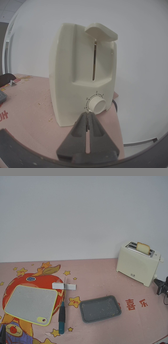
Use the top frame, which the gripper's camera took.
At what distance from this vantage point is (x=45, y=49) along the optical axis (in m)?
0.390

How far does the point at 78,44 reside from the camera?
7.0 centimetres

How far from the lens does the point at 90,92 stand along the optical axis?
0.313 feet

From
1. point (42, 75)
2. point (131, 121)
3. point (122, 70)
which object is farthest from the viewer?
point (42, 75)

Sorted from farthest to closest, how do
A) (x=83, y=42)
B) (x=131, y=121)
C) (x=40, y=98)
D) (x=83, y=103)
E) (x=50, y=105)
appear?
(x=131, y=121) → (x=40, y=98) → (x=50, y=105) → (x=83, y=103) → (x=83, y=42)

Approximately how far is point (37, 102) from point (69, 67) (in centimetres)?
16.0

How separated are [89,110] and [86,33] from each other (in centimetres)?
11.8

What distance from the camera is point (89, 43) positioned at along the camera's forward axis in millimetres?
75

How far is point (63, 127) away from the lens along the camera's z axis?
9.4 cm

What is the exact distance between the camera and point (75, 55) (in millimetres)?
72

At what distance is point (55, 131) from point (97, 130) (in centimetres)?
7.6

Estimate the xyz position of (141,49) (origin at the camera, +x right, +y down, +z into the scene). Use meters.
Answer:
(0.305, -0.184, 0.215)

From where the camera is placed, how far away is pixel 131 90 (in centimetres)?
29.5

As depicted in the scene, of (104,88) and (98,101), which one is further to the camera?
(104,88)

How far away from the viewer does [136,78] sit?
0.264 meters

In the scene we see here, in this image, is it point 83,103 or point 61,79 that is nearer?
point 61,79

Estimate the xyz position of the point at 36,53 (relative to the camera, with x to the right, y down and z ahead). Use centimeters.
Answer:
(-43.1, -26.0, 42.8)

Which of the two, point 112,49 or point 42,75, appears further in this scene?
point 42,75

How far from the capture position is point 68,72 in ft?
0.237

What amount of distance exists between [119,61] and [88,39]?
0.897 ft

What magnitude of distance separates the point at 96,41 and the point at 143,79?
0.354 m

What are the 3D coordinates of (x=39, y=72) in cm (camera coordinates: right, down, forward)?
(-38.0, -9.7, 45.7)

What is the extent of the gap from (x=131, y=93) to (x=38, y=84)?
53.4 centimetres
